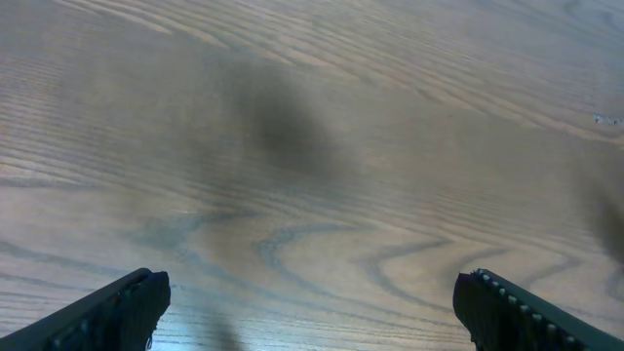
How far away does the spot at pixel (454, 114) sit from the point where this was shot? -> 41.8 centimeters
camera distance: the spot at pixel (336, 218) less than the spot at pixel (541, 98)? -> yes
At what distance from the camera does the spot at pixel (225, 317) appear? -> 28.5 centimeters
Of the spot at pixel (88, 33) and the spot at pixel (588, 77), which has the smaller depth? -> the spot at pixel (88, 33)
